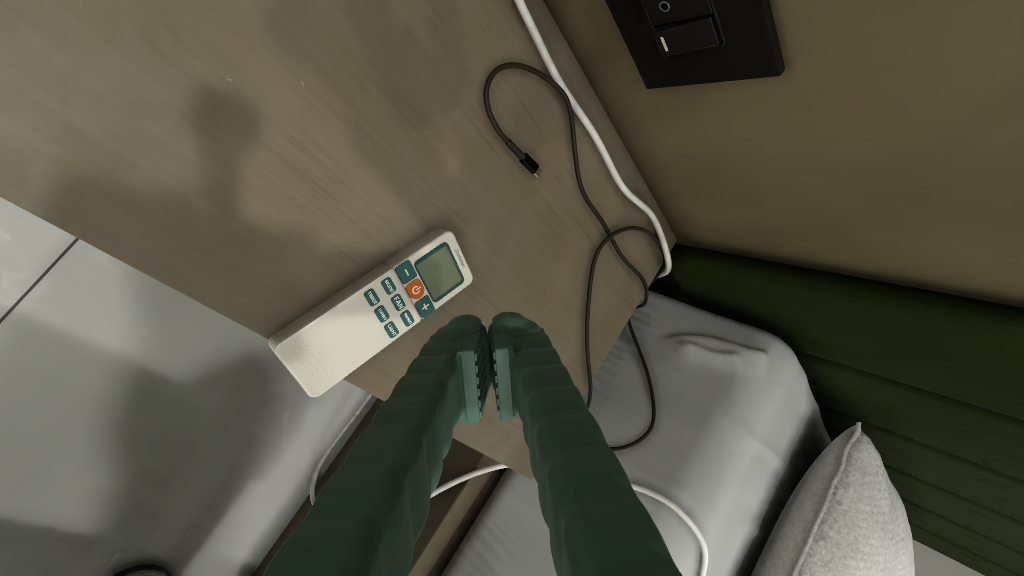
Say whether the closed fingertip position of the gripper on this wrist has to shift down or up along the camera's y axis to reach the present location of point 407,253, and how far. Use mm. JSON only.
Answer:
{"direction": "up", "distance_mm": 60}

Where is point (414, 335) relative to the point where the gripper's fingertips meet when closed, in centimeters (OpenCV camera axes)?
(-7.1, 0.6, 16.8)

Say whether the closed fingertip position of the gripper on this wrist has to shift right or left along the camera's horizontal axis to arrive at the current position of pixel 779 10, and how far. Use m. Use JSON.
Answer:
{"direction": "right", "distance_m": 0.180}

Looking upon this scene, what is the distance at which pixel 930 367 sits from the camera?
1.576 feet

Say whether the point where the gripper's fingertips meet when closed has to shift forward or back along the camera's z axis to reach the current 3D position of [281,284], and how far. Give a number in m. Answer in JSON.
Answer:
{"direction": "forward", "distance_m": 0.092}

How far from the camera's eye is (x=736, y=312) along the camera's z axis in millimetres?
629

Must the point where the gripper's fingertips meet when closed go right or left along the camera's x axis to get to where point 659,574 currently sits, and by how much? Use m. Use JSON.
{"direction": "right", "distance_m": 0.036}

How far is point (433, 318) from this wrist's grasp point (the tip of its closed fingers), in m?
0.185

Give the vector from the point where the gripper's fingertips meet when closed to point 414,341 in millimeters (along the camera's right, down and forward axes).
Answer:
(-71, 12, 170)

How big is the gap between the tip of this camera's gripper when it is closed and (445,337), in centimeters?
2.7

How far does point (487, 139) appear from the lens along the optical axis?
399 mm

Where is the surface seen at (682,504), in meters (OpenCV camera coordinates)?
(0.193, 0.244, 0.535)

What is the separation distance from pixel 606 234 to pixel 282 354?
347 millimetres

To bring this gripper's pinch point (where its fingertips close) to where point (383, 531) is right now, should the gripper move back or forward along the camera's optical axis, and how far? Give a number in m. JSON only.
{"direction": "back", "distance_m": 0.130}

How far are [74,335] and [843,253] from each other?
87.4 cm

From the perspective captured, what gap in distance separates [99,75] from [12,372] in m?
0.533

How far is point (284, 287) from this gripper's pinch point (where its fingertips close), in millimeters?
176

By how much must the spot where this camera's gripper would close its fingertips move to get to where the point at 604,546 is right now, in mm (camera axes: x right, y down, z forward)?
(28, 13, -145)

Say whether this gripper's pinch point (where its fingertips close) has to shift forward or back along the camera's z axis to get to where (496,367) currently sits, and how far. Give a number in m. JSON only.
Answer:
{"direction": "back", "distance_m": 0.036}

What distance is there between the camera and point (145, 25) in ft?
0.822
